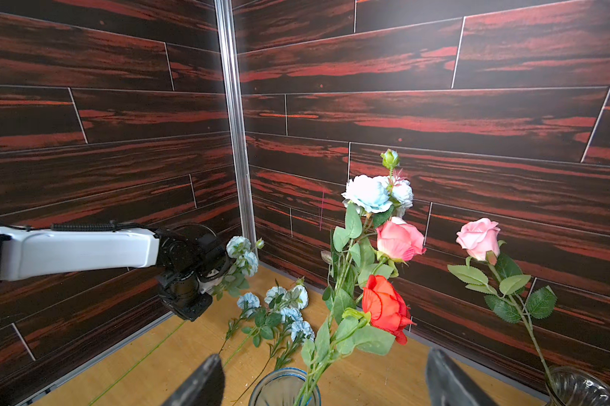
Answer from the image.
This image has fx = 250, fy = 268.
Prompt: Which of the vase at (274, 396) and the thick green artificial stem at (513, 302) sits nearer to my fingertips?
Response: the vase

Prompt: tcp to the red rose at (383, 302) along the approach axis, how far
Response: 17.9 cm

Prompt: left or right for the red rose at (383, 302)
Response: right

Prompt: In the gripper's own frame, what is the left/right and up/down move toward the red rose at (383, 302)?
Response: right 7.9 cm and down 13.8 cm

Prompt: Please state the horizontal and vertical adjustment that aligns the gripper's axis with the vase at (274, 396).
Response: left 7.2 cm and down 30.8 cm

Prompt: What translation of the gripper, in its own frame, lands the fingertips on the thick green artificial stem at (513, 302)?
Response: right 29.4 cm, down 18.7 cm and forward 23.2 cm

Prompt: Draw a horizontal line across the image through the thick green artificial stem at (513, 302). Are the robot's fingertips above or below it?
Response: below

